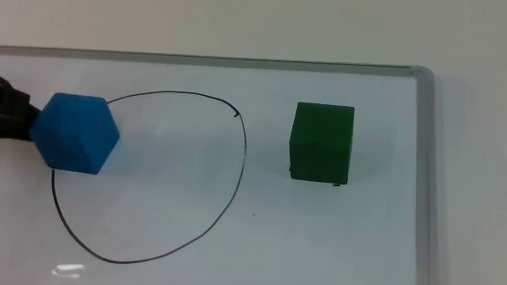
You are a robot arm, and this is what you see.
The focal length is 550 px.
What's the minimum gripper opening that fits around the green cube located at [322, 142]? Tell me briefly.
5.1 cm or so.
From where this photo was taken, how far away is the green cube located at [322, 142]? Tell me briefly.
The camera is 44.5 cm from the green cube located at [322, 142].
Range to the blue cube located at [75, 133]? Tell me briefly.
Estimated at 46.2 cm.
